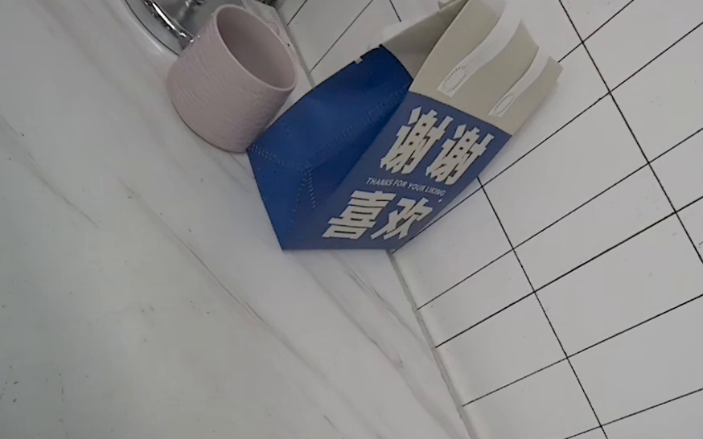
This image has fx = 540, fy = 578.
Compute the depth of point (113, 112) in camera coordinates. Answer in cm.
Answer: Point (113, 112) sits about 51 cm away.
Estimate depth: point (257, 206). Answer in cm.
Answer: Its depth is about 57 cm.
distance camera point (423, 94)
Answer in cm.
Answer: Maybe 47 cm.
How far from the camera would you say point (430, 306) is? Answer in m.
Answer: Depth: 0.68 m.
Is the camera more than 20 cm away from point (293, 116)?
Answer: yes
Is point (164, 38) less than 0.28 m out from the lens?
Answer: no
